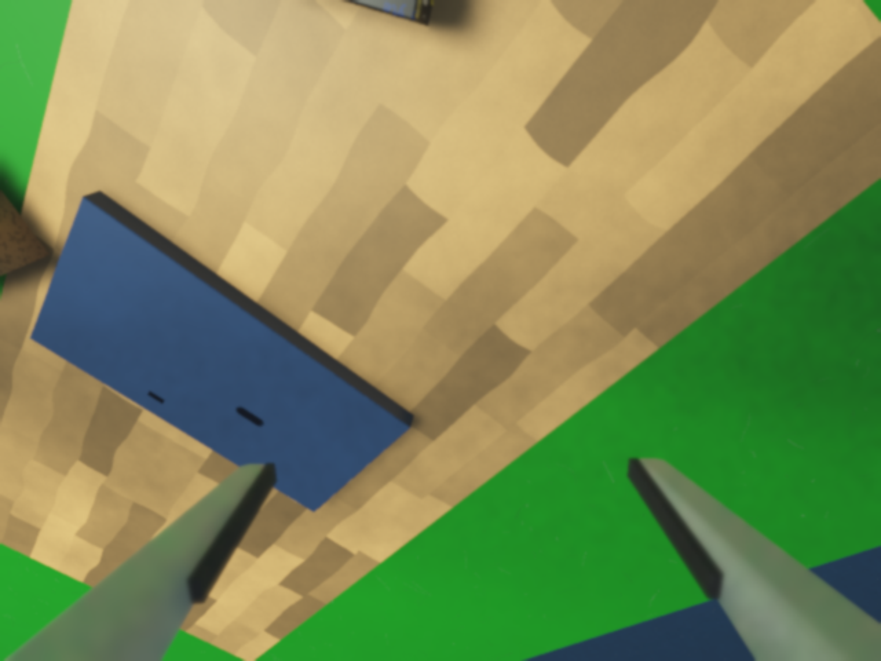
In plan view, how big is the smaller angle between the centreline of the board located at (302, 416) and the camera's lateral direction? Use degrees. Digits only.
40
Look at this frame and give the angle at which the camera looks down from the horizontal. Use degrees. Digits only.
59
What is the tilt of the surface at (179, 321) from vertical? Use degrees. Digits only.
90
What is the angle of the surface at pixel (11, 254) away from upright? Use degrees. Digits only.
0
